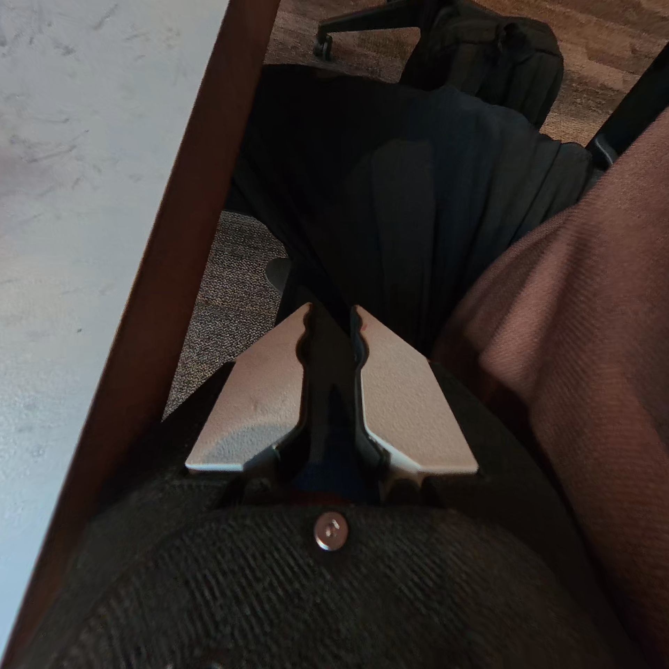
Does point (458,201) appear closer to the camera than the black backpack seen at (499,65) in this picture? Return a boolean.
true

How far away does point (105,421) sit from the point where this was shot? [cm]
Approximately 6.0 centimeters.

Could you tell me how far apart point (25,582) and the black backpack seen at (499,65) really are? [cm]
Straight line: 71.9 centimeters.

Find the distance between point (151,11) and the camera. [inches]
I'd estimate 3.1 inches.

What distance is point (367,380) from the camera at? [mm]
Roughly 89 millimeters from the viewpoint.

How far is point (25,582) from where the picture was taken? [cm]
I'd estimate 4.9 centimeters.

